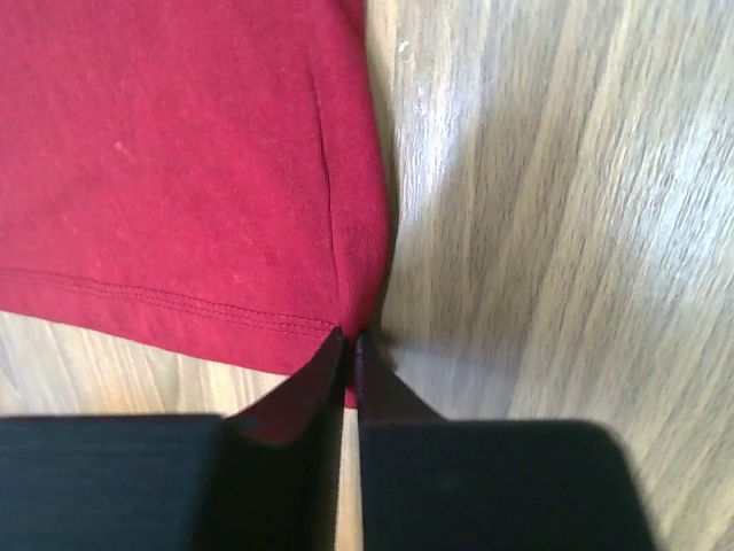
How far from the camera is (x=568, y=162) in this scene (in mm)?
107

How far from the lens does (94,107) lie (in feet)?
0.516

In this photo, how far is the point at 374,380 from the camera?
97 mm

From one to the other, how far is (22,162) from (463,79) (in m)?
0.186

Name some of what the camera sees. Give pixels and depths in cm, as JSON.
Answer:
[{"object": "shirt", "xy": [184, 161], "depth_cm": 15.2}]

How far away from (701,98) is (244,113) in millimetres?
114

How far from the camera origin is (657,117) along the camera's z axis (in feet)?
0.314

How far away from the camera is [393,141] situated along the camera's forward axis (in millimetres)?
122

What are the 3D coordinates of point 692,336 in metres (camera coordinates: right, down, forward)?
(0.081, 0.014, 0.112)

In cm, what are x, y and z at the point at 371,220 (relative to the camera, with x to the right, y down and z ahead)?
(0.0, -1.7, 13.1)

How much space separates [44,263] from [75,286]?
21 mm

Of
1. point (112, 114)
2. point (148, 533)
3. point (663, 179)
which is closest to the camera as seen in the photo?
point (148, 533)

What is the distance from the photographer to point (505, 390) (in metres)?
0.141

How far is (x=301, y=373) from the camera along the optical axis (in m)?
0.102

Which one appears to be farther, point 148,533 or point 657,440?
point 657,440

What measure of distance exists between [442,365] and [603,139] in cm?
8.1

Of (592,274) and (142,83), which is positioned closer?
(592,274)

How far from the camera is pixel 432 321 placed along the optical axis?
0.141 metres
